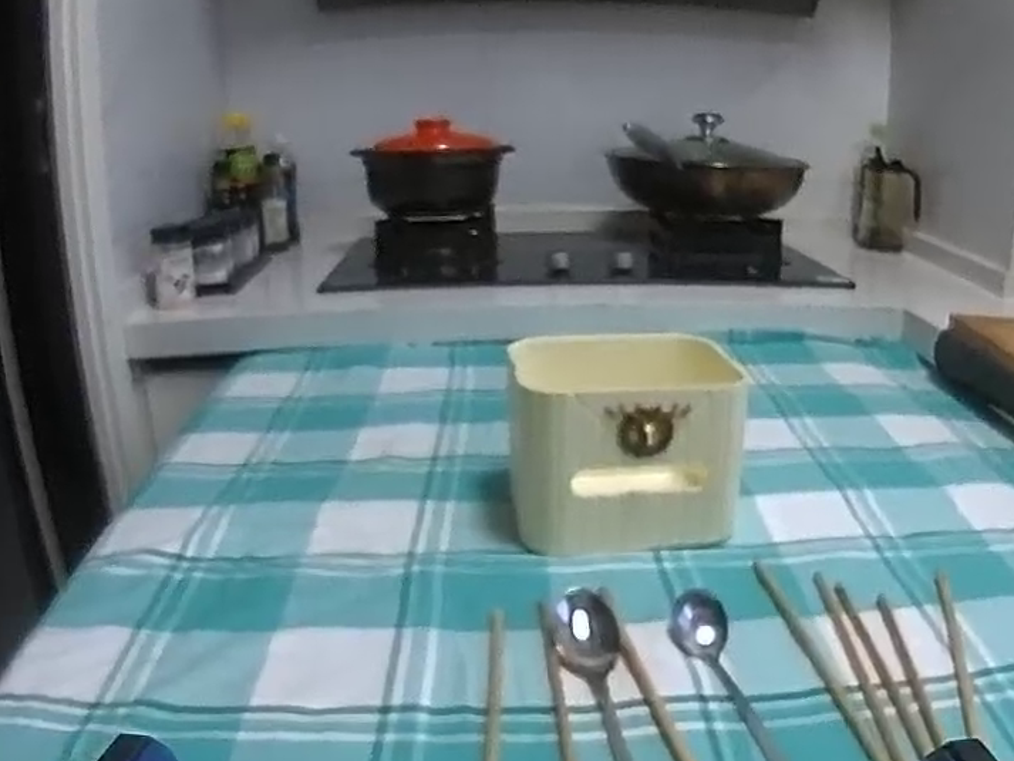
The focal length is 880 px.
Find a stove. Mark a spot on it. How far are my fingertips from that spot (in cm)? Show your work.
Where the fingertips would meet: at (543, 725), depth ≈ 13.1 cm
Stove: at (452, 249), depth ≈ 126.1 cm
Forward = object depth - fingertip depth = 126.1 - 13.1 = 113.0 cm
Right of the fingertips ≈ -13.5 cm
Down from the fingertips ≈ -39.8 cm
Straight-line distance = sqrt(forward^2 + right^2 + down^2) = sqrt(113.0^2 + (-13.5)^2 + (-39.8)^2) = 120.6 cm
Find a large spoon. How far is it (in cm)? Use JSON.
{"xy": [697, 616], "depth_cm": 52.0}
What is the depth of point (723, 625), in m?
0.521
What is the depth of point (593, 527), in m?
0.613
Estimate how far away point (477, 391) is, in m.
0.927
